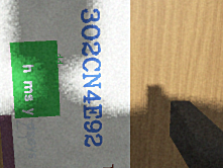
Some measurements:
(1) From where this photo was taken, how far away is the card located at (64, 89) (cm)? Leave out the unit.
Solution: 15.2
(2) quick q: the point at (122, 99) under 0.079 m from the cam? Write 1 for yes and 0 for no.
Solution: 0
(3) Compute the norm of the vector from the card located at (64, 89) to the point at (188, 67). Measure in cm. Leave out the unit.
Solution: 5.2
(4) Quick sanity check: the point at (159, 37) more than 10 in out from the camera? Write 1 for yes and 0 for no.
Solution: 0
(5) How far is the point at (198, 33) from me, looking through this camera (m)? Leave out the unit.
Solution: 0.156
